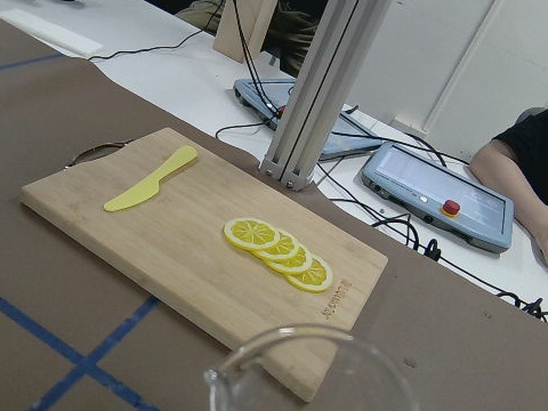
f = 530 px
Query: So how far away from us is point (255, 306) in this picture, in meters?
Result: That's 0.48 m.
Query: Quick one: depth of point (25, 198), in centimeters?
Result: That's 50 cm.
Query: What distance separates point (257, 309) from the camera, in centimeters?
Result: Roughly 48 cm.
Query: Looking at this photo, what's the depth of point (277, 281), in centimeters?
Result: It's roughly 52 cm from the lens.
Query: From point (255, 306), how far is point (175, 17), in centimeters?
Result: Approximately 119 cm.
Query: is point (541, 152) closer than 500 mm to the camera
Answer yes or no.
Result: No.
